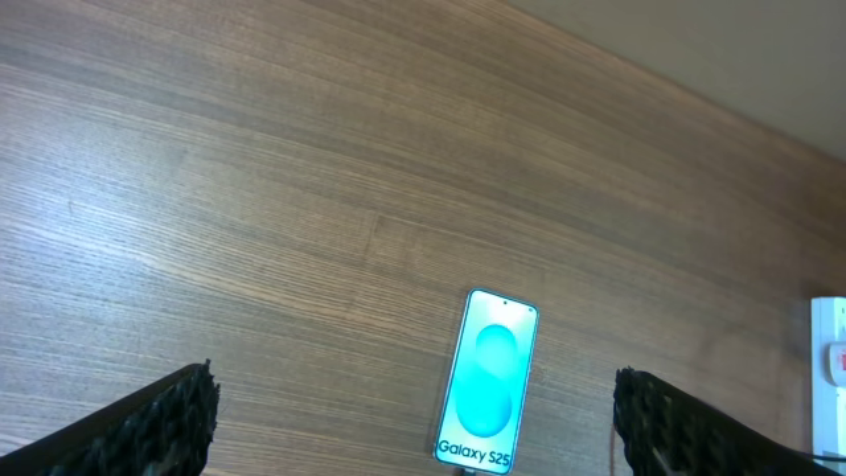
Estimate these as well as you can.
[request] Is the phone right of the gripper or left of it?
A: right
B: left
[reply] A
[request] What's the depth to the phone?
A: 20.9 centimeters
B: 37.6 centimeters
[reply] B
